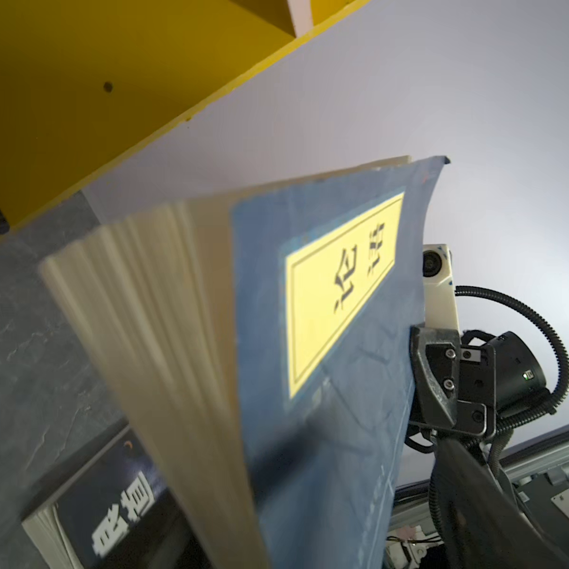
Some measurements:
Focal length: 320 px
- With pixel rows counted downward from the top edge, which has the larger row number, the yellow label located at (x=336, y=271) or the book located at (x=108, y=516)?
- The book
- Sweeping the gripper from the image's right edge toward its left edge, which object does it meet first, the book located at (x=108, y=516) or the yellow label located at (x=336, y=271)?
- The yellow label
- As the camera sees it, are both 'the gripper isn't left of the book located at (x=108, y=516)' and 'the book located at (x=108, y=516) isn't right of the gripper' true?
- Yes
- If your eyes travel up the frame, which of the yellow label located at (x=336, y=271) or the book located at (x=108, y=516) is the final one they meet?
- The yellow label
